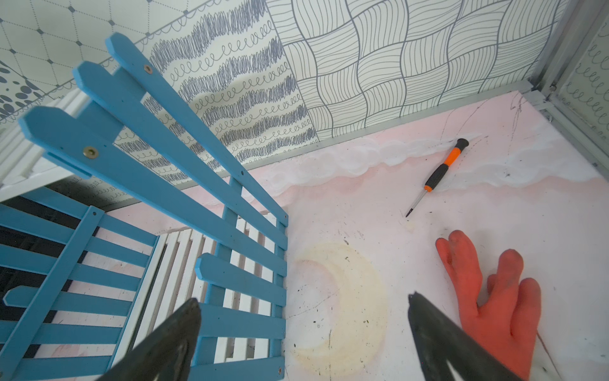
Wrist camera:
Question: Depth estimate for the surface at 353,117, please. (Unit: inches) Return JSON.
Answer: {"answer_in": 16.6}

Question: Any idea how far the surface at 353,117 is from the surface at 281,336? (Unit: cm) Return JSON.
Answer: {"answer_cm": 36.3}

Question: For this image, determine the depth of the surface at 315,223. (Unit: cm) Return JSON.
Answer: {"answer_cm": 35.4}

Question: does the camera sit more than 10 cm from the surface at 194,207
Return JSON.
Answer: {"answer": true}

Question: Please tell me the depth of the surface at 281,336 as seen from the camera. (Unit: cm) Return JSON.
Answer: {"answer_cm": 27.6}

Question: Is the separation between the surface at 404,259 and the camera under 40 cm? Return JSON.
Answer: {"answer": true}

